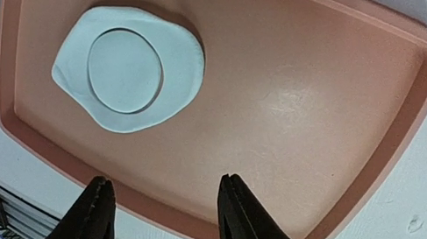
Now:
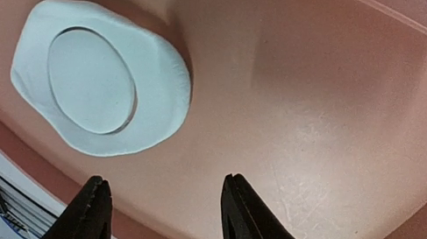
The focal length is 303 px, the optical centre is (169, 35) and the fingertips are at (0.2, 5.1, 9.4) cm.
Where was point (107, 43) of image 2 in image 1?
[142, 38]
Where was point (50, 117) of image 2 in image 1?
[86, 104]
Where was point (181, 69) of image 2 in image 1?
[198, 49]
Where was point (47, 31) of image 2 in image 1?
[91, 33]
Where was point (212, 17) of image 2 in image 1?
[217, 13]
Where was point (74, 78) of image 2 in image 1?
[112, 68]
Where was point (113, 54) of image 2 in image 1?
[146, 46]
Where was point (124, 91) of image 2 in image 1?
[153, 73]
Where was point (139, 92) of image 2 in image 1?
[165, 72]
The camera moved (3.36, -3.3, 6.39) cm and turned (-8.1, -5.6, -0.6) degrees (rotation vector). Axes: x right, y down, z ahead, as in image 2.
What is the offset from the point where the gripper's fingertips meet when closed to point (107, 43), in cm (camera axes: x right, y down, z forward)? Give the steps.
In image 1: (142, 38)
Lens distortion: small
Corrected for the turn = (142, 38) rotated by (8.1, 5.6, 0.6) degrees = (172, -5)
Parallax in x = 172 - 107 = 65 px
Pixels from centre = 172 - 169 = 3 px
Depth = (focal length · move right - pixels from centre · move ahead) / parallax = (303 · 3.36 - 3 · 6.39) / 65 = (1018.08 - 19.17) / 65 = 998.91 / 65 = 15.4 cm
Right of the camera = (x - centre x) · depth / focal length = (107 - 169) · 15.4 / 303 = -3.2 cm
Down from the camera = (y - centre y) · depth / focal length = (43 - 35) · 15.4 / 303 = 0.4 cm
From the fingertips = (right, down, depth) - fingertips = (-3.2, 0.4, 15.4) - (0.2, 5.1, 9.4) = (-3.4, -4.7, 6.0) cm
Is that point where the fingertips would close? no
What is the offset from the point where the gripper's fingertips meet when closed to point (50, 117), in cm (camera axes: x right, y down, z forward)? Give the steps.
In image 1: (86, 104)
Lens distortion: too large to triangulate
Depth ≈ 18.4 cm
Right of the camera ≈ -7.8 cm
Down from the camera ≈ 5.4 cm
From the fingertips = (right, down, depth) - fingertips = (-7.8, 5.4, 18.4) - (0.2, 5.1, 9.4) = (-8.0, 0.3, 9.0) cm
Is that point where the fingertips would close? no
